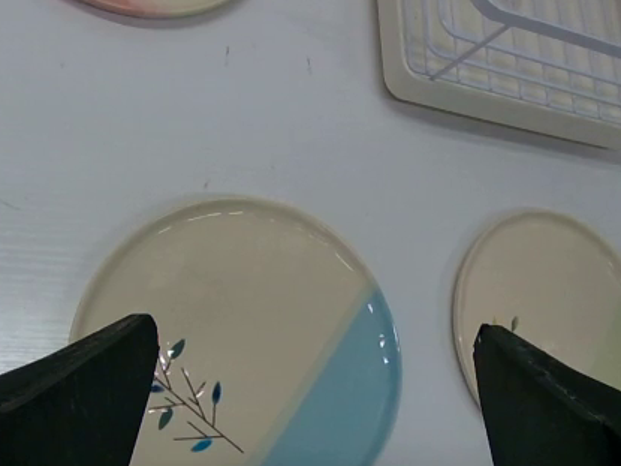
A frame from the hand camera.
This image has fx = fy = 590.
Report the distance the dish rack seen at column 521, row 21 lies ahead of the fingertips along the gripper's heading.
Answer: Approximately 0.250 metres
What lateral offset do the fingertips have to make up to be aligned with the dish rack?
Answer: 0.113 metres to the right
